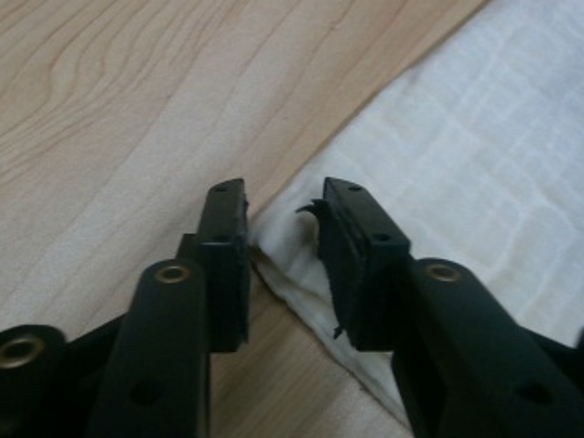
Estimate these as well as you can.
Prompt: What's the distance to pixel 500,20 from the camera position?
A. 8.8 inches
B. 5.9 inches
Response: B. 5.9 inches

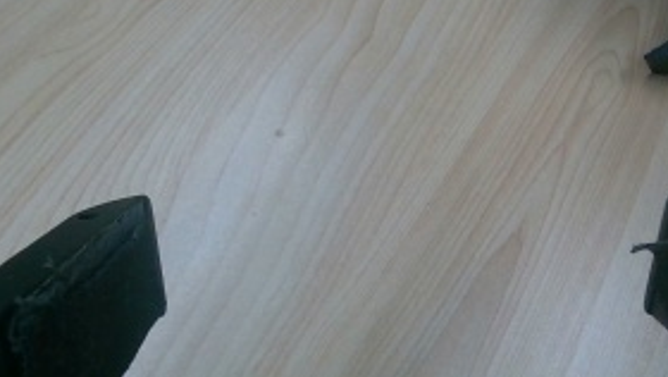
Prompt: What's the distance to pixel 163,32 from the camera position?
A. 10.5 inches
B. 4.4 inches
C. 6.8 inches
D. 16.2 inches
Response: A. 10.5 inches

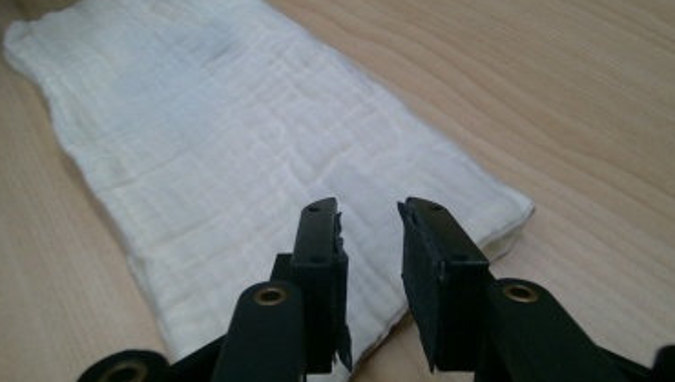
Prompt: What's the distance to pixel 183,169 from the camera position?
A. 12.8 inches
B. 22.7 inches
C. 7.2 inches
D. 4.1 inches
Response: C. 7.2 inches

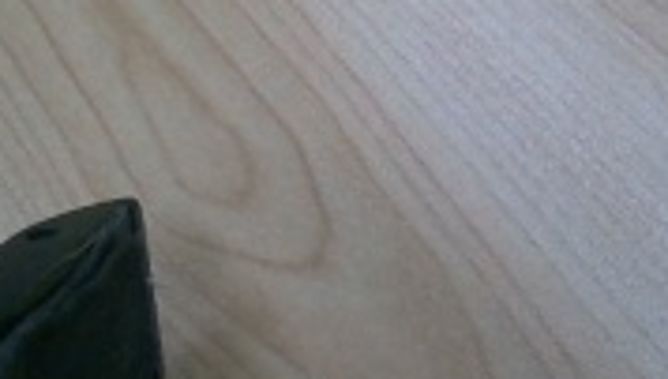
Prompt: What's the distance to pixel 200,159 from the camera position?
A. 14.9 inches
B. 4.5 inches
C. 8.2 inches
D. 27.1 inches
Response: B. 4.5 inches

